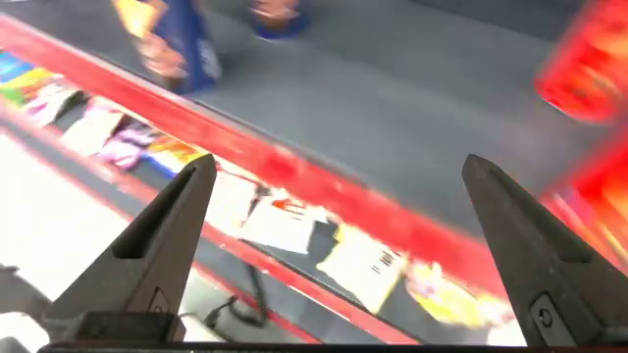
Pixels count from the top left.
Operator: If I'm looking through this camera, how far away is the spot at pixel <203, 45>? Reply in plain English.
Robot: The range from the camera to the spot at pixel <203, 45> is 28.9 centimeters.
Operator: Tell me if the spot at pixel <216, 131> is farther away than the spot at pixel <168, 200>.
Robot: yes
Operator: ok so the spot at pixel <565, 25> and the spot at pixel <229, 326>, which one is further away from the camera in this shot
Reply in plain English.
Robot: When the spot at pixel <565, 25> and the spot at pixel <229, 326> are compared by camera distance, the farther is the spot at pixel <229, 326>.
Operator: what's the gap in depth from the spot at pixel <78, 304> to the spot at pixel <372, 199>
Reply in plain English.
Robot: From the viewpoint, the spot at pixel <372, 199> is farther than the spot at pixel <78, 304> by approximately 19.7 centimeters.
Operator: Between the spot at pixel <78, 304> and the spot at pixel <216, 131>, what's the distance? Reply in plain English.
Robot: The estimated distance from the spot at pixel <216, 131> to the spot at pixel <78, 304> is 25.6 centimeters.
